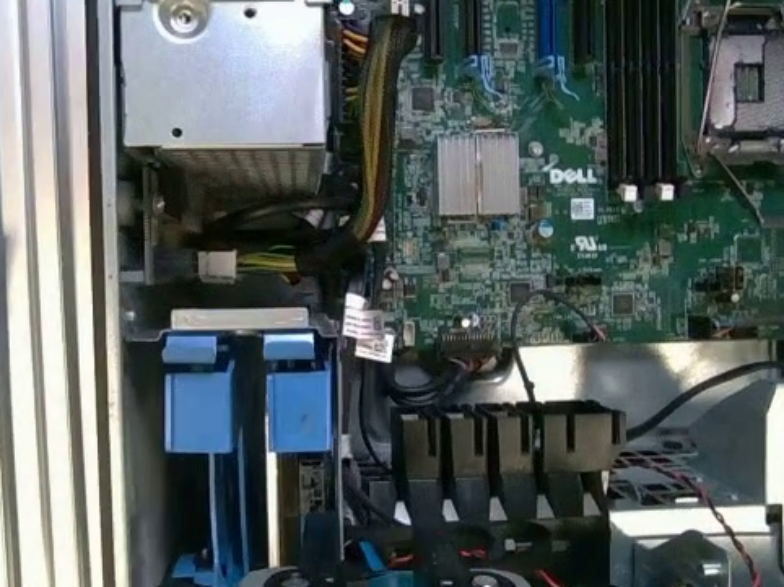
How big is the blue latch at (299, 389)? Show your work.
Physical span ~ 3.9 cm
Edges: (296, 334), (303, 453)
Apparent span = sqrt((303 - 296)**2 + (453 - 334)**2) = 119 px
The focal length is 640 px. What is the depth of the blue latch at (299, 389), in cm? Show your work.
Distance = focal length * physical span / apparent span = 640 * 3.9 / 119 = 21.0 cm
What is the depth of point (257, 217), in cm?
25.9
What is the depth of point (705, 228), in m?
0.35
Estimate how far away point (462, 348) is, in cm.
34.2
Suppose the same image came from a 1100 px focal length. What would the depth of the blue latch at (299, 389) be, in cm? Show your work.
Distance = focal length * physical span / apparent span = 1100 * 3.9 / 119 = 36.1 cm
